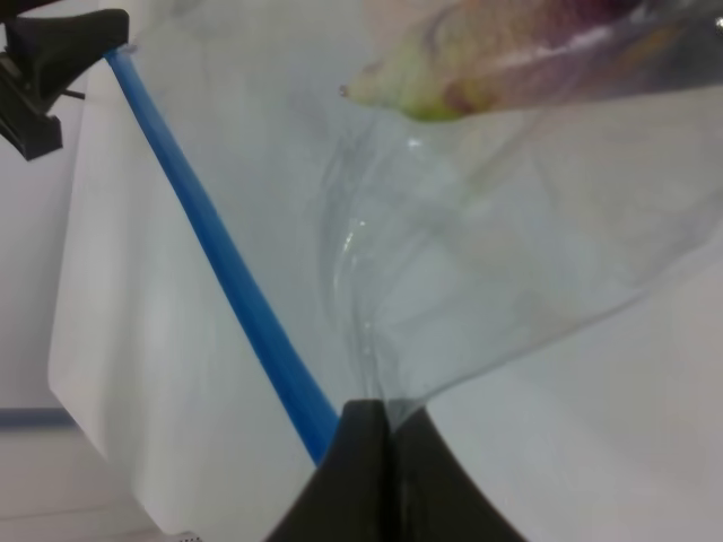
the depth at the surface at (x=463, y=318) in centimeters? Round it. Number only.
25
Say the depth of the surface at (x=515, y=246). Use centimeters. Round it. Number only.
23
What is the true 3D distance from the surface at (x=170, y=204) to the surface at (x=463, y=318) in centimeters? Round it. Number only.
28
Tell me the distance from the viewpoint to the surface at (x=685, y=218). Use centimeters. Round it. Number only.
19
